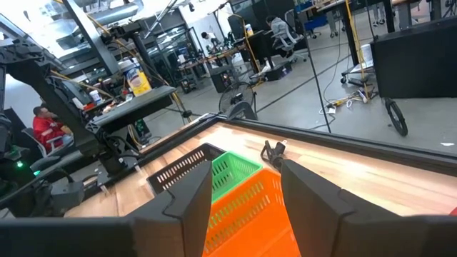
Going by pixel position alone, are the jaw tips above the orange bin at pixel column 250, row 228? Yes.
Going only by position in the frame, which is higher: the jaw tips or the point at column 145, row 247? In the frame, the jaw tips appear higher than the point at column 145, row 247.
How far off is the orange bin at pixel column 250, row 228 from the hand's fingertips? It measures 10in.
